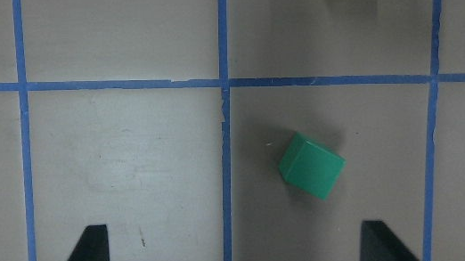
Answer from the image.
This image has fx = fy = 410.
Prompt: How far must you still advance to be level with the green block @ (310,167)? Tell me briefly.
Response: Something like 26.9 centimetres.

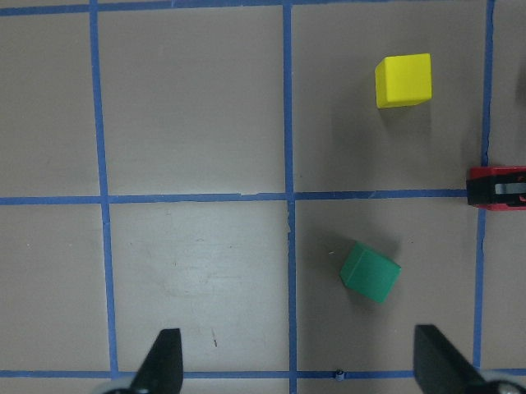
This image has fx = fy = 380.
Prompt: How far must you still advance to be level with the green block @ (367,272)? Tell me briefly.
Response: Something like 27.0 centimetres.

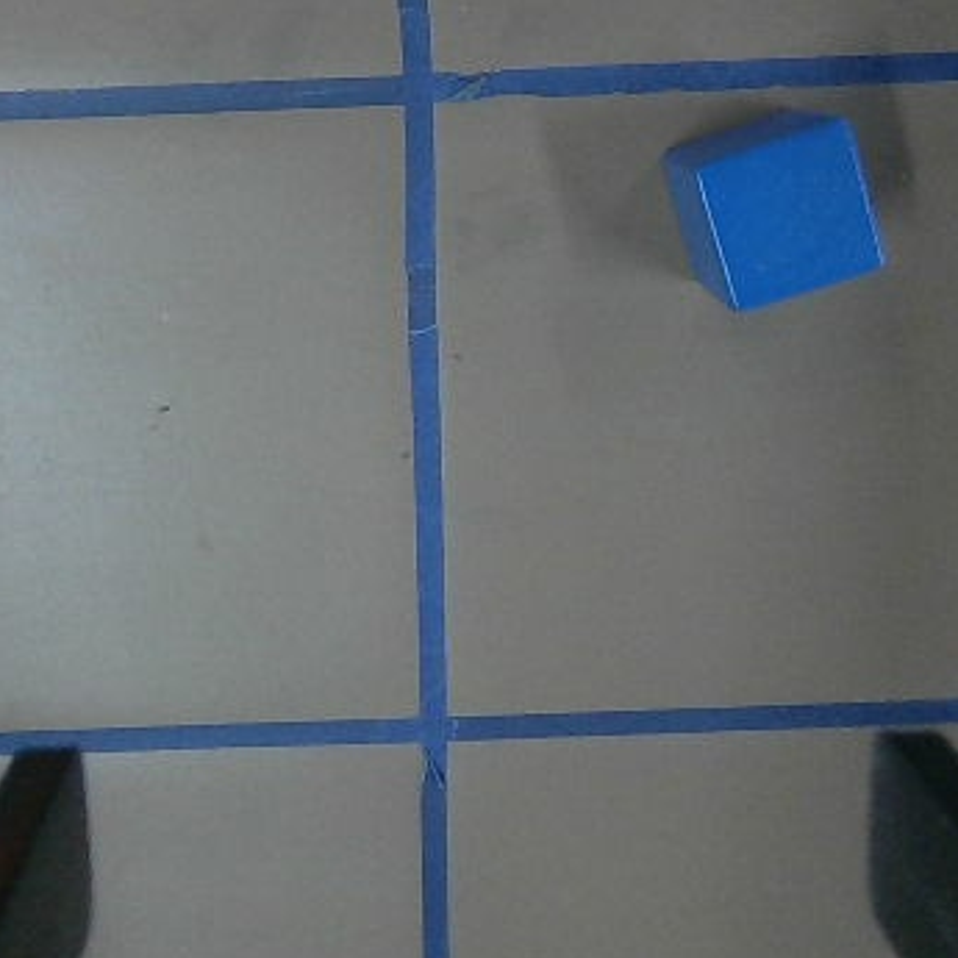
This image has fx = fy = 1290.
Prompt: How far must you still advance to be level with the blue block @ (767,192)? Tell me briefly.
Response: Something like 24.3 centimetres.

